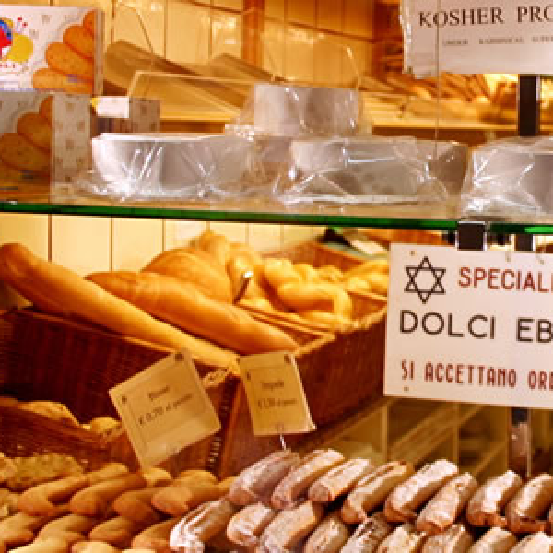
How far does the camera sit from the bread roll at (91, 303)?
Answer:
roughly 91.7 in
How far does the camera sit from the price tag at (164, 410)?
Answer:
roughly 74.9 in
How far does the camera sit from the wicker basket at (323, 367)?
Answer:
roughly 100.6 in
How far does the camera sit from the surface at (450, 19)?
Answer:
roughly 69.1 in
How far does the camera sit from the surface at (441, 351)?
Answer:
roughly 65.2 in
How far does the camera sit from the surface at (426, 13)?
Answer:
roughly 69.5 in
